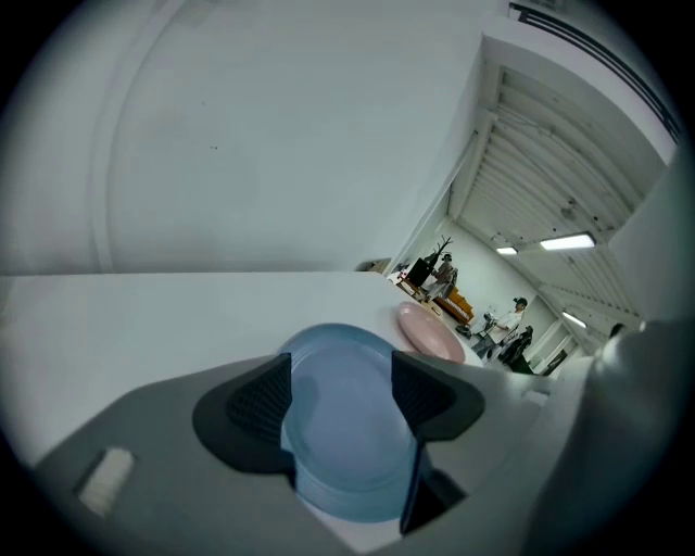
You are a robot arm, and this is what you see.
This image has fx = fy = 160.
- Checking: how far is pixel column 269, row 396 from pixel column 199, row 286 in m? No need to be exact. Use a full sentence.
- Measured point to point, pixel column 269, row 396 and pixel column 199, row 286 are 0.28 meters apart.
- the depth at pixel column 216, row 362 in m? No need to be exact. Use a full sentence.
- The distance between the lens and pixel column 216, row 362 is 0.16 meters.
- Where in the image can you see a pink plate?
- column 429, row 332
